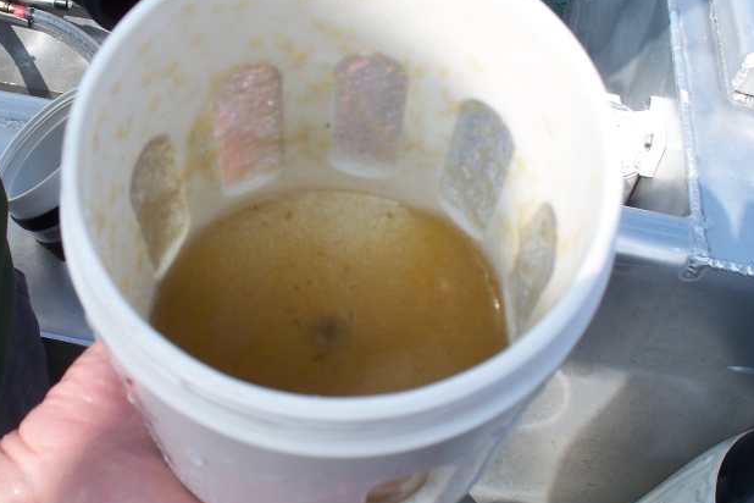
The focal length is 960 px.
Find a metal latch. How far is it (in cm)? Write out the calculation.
Position in the image: (638, 139)
Edges: (628, 199), (648, 99)
Size in the image = √((648 − 628)² + (199 − 99)²) = 102 px
Actual size ≈ 4.7 cm
Distance = focal length × actual size / size in the image = 960 × 4.7 / 102 = 44.2 cm
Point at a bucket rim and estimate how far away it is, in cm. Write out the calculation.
Position in the image: (305, 402)
Edges: (61, 221), (617, 221)
Size in the image = 617 − 61 = 556 px
Actual size ≈ 15.3 cm
Distance = focal length × actual size / size in the image = 960 × 15.3 / 556 = 26.4 cm
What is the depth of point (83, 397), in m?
0.396
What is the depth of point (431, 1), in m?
0.329
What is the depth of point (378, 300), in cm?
37.5
